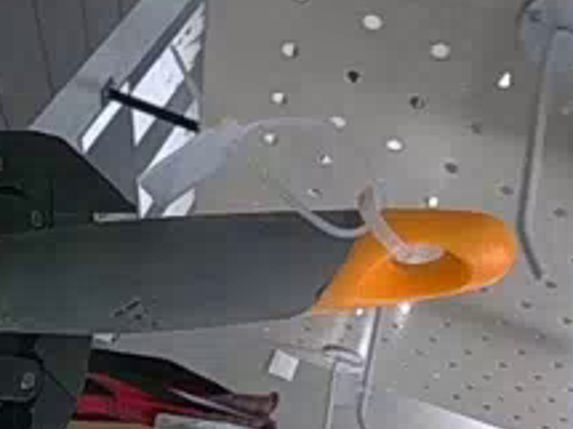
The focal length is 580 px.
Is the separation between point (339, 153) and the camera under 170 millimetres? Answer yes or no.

no

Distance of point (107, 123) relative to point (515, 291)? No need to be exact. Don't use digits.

two thousand six hundred ninety-seven millimetres

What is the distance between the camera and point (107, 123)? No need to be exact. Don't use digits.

two thousand eight hundred fifteen millimetres

